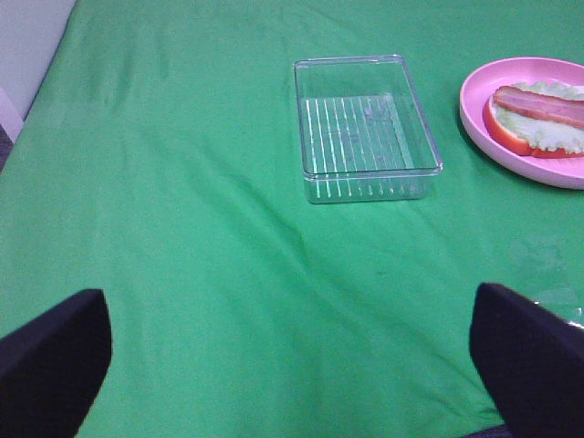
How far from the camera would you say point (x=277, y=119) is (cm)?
54.6

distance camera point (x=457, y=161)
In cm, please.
49.8

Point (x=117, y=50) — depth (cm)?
64.3

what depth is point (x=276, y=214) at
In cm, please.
45.2

